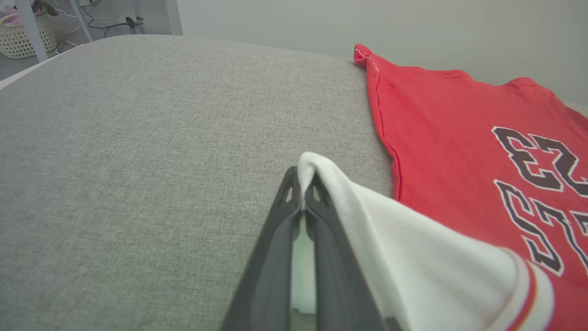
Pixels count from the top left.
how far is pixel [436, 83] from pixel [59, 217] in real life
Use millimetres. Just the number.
385
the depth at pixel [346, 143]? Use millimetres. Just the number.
184
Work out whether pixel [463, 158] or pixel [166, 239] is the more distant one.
pixel [463, 158]
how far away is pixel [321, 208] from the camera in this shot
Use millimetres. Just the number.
79
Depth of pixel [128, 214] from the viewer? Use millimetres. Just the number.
126
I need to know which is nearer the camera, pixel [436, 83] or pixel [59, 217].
pixel [59, 217]
